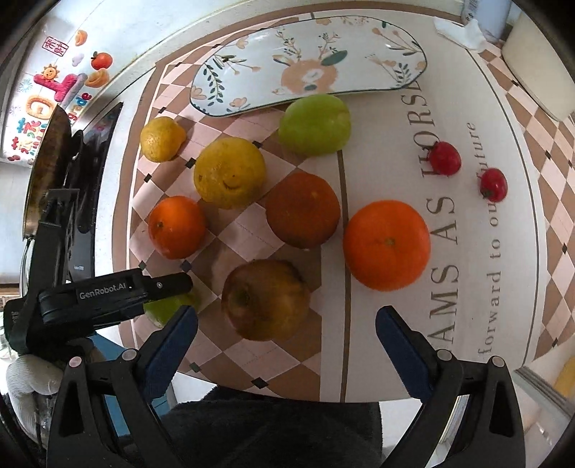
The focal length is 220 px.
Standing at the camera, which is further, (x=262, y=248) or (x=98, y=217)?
(x=98, y=217)

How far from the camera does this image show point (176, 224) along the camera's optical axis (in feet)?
0.59

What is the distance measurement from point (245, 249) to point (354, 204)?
0.10 metres

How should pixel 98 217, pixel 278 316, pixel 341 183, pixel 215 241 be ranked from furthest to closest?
pixel 98 217
pixel 215 241
pixel 341 183
pixel 278 316

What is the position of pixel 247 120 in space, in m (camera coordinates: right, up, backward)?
(-0.042, 0.136, -0.213)

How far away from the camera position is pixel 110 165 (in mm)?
298

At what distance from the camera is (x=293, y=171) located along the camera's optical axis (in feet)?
0.64

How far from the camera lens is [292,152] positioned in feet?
0.65

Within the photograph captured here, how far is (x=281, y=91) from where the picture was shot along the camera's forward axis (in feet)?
0.64

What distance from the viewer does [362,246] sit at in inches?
5.41

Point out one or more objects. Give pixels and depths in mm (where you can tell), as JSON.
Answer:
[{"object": "dark pan", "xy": [47, 155]}, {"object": "dark brown fruit", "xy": [304, 211], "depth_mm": 139}, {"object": "brownish apple", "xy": [264, 299], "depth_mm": 142}, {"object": "long floral plate", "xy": [359, 47]}, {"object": "white container", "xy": [539, 72]}]

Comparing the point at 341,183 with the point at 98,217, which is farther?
the point at 98,217

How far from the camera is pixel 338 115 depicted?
142 millimetres

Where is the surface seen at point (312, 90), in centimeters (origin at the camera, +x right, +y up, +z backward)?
(2.7, 15.7, -18.4)

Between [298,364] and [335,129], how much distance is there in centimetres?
20.2

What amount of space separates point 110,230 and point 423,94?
18.37 inches

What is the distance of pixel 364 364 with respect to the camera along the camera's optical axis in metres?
0.17

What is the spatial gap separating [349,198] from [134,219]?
27.7 cm
